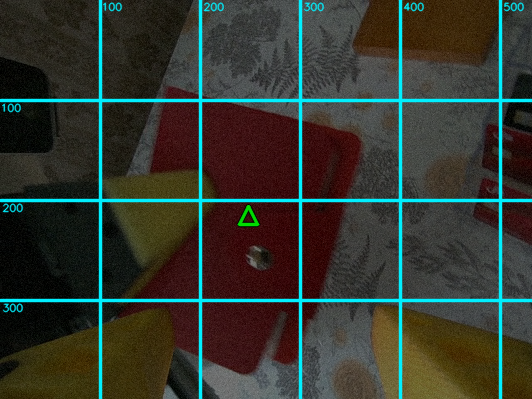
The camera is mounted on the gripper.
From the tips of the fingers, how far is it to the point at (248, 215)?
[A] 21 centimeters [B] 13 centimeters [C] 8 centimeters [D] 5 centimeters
D
